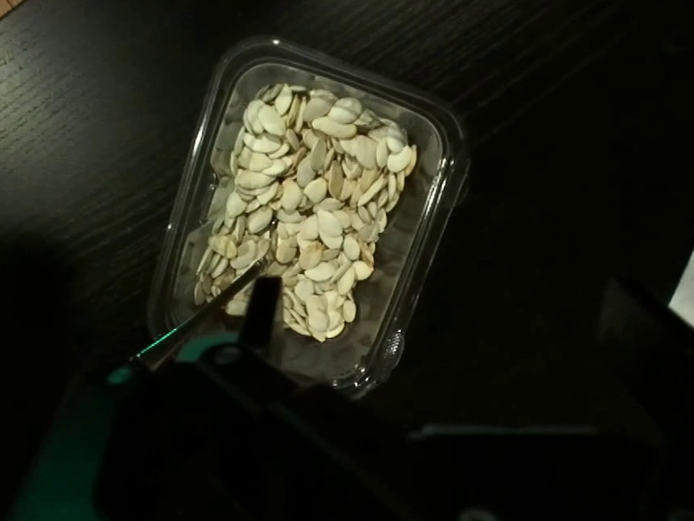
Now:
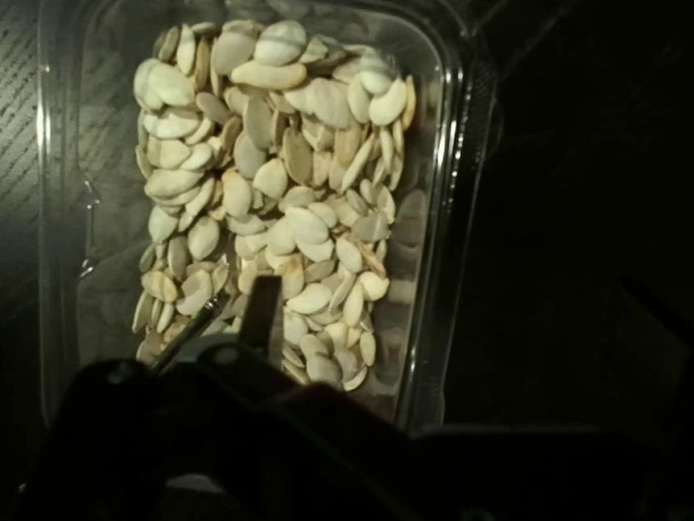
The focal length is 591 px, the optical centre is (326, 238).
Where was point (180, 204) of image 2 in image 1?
[254, 195]
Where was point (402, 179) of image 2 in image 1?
[395, 206]
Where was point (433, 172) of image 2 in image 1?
[414, 206]
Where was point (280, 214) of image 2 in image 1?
[312, 213]
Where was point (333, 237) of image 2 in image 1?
[344, 234]
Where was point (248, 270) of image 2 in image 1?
[283, 246]
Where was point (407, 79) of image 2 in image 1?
[413, 146]
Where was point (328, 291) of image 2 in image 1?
[333, 269]
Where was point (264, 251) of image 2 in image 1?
[296, 235]
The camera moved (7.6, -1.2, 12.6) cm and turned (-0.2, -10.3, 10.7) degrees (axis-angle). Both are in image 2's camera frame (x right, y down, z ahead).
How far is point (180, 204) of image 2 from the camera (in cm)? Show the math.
Same point in image 1: (254, 195)
Lens distortion: small
Corrected for the turn = (254, 195) rotated by (0.2, 10.3, -10.7) degrees = (353, 197)
Parallax in x = 353 - 180 = 173 px
Pixels from centre = 353 - 326 = 27 px
Depth = (focal length × move right - pixels from centre × move ahead) / parallax = (591 × 7.6 - 27 × 12.6) / 173 = (4491.6 - 340.2) / 173 = 4151.4 / 173 = 24.0 cm
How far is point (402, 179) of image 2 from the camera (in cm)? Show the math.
Same point in image 1: (395, 206)
Lens distortion: small
Corrected for the turn = (395, 206) rotated by (0.2, 10.3, -10.7) degrees = (498, 180)
Parallax in x = 498 - 402 = 96 px
Pixels from centre = 498 - 326 = 172 px
Depth = (focal length × move right - pixels from centre × move ahead) / parallax = (591 × 7.6 - 172 × 12.6) / 96 = (4491.6 - 2167.2) / 96 = 2324.4 / 96 = 24.2 cm
